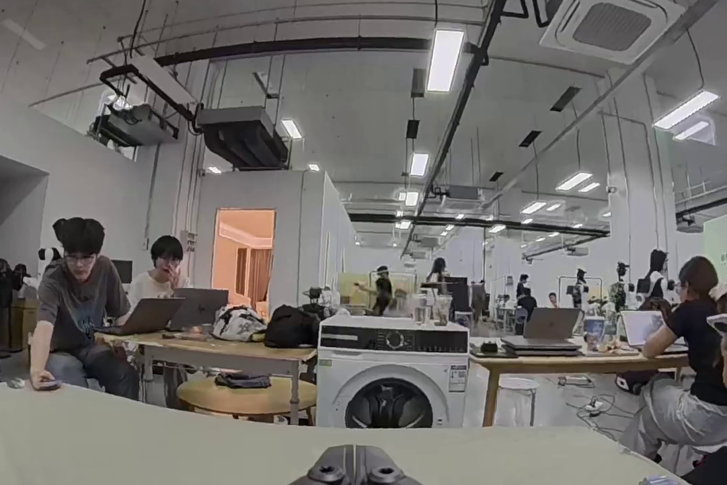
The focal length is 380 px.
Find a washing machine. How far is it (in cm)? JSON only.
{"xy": [385, 374], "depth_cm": 142.3}
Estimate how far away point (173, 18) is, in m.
4.791
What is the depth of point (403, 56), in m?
5.963
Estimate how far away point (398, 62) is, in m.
6.161
